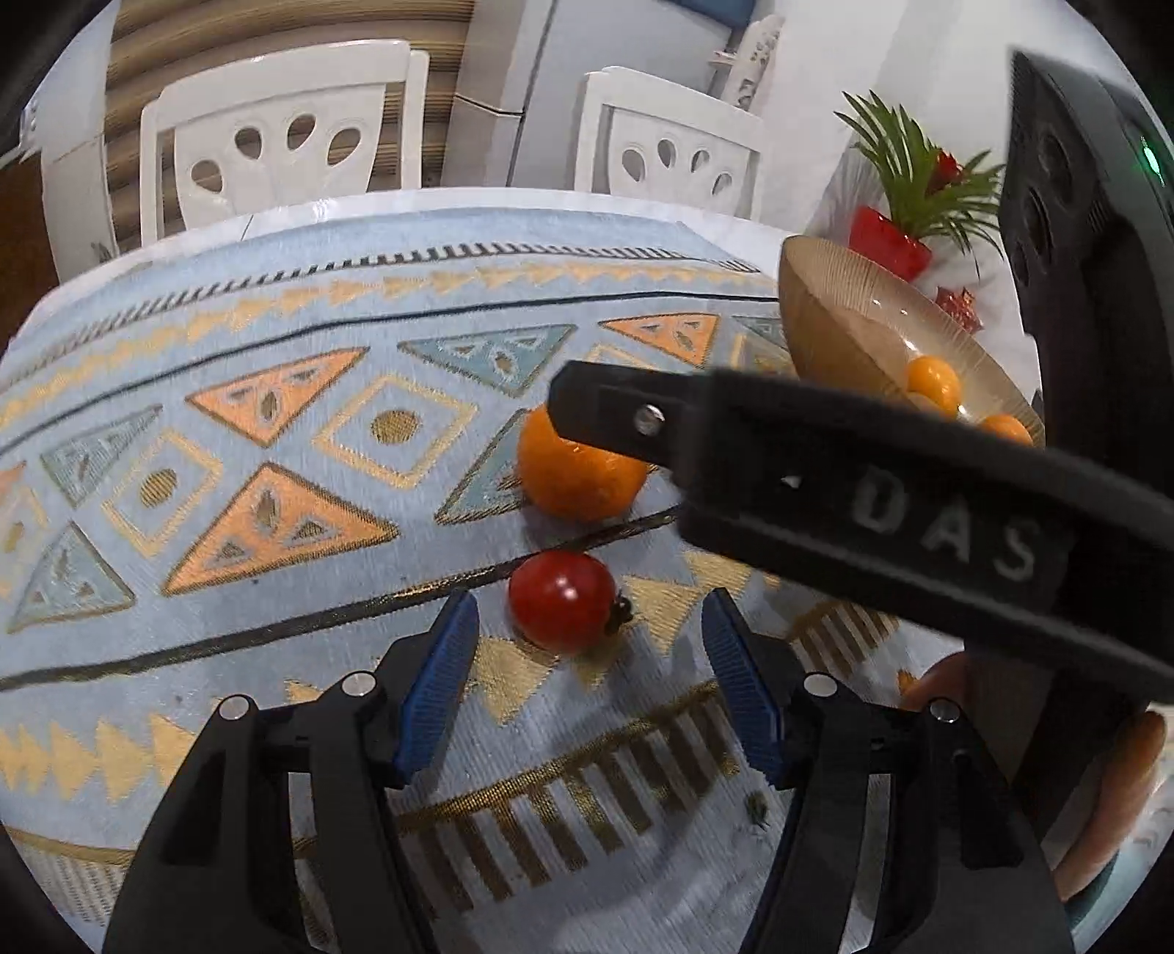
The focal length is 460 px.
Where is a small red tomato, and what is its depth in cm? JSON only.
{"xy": [562, 602], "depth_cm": 11.2}
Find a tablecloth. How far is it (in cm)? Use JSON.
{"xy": [257, 441], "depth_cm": 13.4}
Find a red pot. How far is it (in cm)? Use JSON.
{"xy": [892, 239], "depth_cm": 51.7}
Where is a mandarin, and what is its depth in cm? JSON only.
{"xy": [580, 470], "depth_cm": 13.2}
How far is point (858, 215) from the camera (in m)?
0.558
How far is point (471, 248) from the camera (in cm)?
25.2
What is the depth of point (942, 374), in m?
0.230
